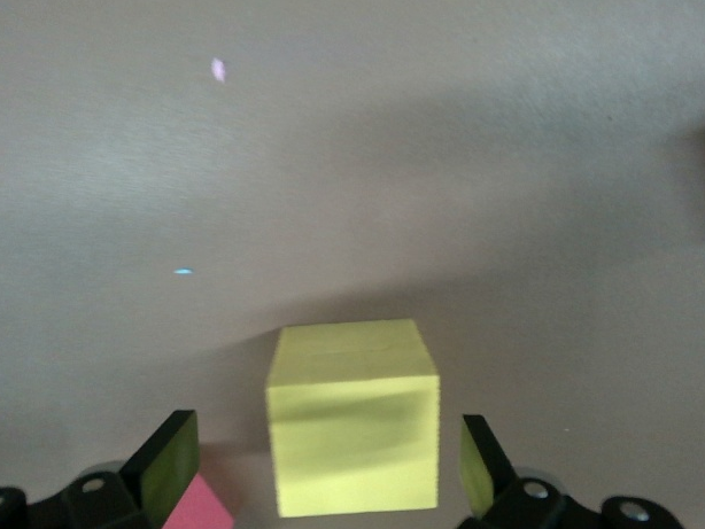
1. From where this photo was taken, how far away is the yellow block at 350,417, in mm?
166 millimetres
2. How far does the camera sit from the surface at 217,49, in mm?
189 millimetres
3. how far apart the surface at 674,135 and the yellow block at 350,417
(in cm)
19.3 centimetres
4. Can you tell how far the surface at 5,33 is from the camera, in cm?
18.5 centimetres
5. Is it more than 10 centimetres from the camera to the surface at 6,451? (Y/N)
Y
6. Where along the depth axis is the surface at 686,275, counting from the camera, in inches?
8.6 inches
